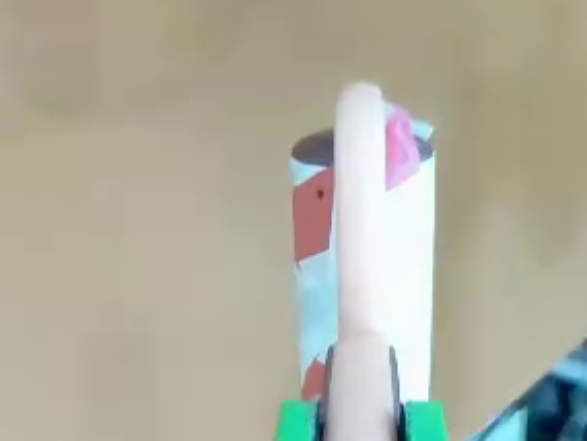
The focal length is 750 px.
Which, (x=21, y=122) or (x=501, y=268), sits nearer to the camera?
(x=21, y=122)

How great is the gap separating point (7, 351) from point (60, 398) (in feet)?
0.15

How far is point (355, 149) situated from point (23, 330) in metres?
0.27

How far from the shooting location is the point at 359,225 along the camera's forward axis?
0.540 ft

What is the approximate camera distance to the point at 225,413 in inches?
19.04

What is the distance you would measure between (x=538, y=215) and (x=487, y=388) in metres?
0.19

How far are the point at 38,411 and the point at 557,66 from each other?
597 mm

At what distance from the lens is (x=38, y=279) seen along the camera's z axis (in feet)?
1.22

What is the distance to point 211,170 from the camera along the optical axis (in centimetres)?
44.1

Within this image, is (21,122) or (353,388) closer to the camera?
(353,388)

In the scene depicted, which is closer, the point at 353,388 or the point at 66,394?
the point at 353,388

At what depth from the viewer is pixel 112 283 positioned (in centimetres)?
40.6

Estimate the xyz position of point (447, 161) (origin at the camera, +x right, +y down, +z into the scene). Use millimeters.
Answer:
(129, -50, 614)

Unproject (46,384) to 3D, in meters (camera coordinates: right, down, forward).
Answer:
(-0.136, 0.088, 0.386)

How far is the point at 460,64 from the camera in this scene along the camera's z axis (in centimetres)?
60.2

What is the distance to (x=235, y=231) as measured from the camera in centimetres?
46.3

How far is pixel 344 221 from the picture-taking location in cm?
16.7

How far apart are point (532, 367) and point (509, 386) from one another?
0.05m

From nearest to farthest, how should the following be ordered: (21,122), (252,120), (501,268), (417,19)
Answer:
(21,122), (252,120), (417,19), (501,268)

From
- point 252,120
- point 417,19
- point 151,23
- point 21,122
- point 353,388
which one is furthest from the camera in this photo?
point 417,19

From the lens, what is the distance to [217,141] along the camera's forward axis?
440 mm

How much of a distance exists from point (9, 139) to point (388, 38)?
29.3cm

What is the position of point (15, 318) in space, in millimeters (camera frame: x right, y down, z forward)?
(-144, 49, 367)
